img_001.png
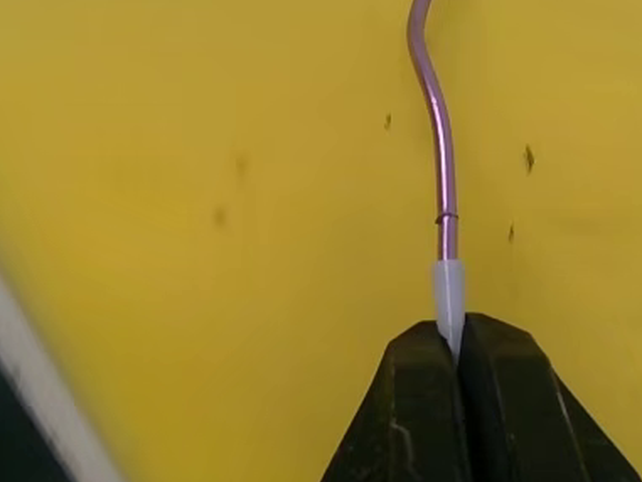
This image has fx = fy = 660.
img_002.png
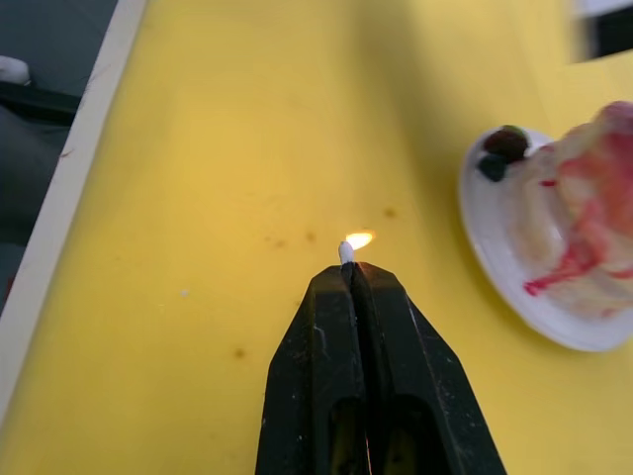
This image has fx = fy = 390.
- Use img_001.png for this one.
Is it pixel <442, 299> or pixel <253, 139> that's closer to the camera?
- Pixel <442, 299>
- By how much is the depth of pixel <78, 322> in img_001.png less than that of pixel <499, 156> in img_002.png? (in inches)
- 2.6 in
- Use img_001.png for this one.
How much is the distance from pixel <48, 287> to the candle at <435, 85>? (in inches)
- 3.1 in
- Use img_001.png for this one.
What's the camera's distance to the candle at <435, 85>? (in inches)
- 4.7 in
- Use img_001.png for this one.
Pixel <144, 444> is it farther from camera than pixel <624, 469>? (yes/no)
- Yes
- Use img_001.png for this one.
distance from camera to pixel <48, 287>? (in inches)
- 4.8 in
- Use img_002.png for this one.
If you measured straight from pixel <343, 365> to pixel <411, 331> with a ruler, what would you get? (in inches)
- 0.6 in
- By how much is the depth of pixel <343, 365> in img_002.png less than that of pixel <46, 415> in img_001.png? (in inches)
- 2.3 in
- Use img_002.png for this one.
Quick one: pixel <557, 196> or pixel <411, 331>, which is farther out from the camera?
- Pixel <557, 196>
